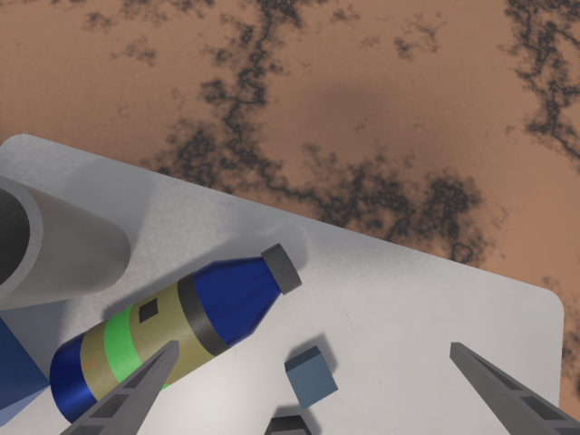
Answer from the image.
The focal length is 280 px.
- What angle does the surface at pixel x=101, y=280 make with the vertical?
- Approximately 3°
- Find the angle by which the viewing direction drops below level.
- Approximately 77°
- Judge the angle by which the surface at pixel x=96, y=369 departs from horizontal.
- Approximately 6°
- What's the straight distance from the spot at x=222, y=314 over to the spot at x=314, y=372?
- Approximately 0.071 m
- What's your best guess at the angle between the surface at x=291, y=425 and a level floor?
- Approximately 89°
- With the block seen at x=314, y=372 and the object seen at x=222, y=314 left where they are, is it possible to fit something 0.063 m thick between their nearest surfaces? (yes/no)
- No
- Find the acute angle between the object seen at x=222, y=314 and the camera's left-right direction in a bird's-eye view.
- Approximately 30°
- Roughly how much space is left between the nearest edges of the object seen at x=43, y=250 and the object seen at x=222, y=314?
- Approximately 0.020 m
